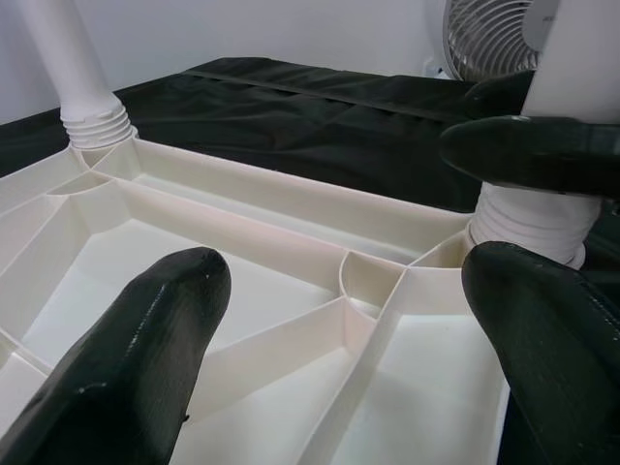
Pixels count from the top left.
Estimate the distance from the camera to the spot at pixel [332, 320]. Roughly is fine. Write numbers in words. One hundred eighty-six millimetres
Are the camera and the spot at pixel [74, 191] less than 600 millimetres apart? Yes
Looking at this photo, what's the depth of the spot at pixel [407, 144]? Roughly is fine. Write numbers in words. Three hundred seventy-nine millimetres
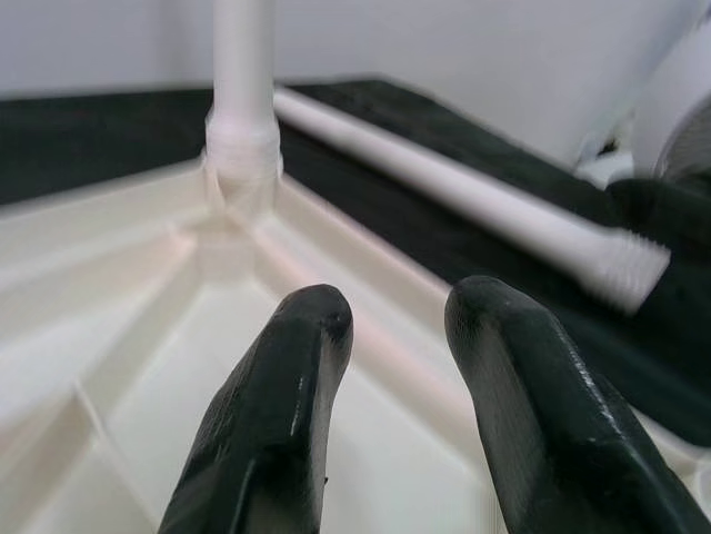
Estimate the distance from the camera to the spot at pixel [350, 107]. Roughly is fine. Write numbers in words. Five hundred thirty-four millimetres
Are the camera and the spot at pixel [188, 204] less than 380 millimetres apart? Yes
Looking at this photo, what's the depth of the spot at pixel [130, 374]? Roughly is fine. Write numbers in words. One hundred ninety-three millimetres
